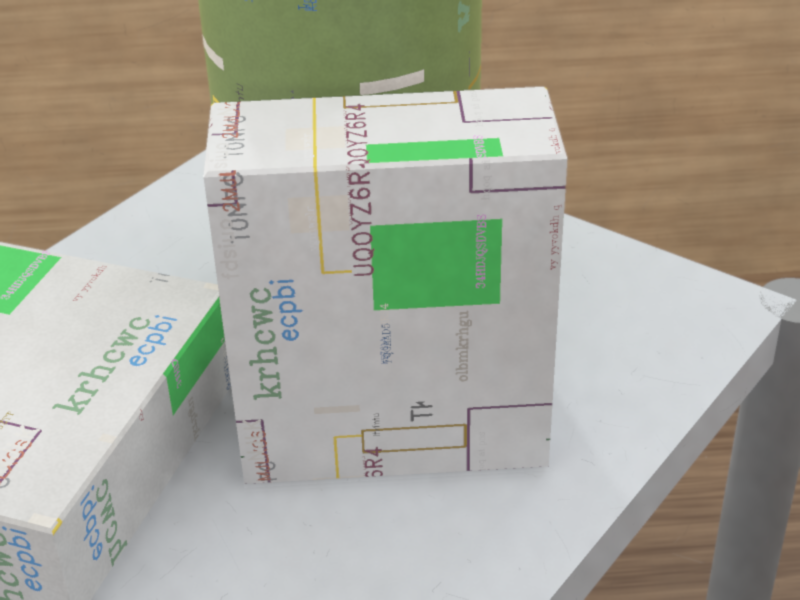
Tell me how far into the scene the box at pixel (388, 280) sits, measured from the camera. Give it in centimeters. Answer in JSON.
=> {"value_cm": 27.6}
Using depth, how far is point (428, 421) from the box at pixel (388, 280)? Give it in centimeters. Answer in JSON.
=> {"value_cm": 4.0}
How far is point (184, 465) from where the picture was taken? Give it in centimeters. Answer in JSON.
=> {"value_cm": 31.6}
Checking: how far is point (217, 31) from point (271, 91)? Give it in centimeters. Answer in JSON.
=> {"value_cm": 1.9}
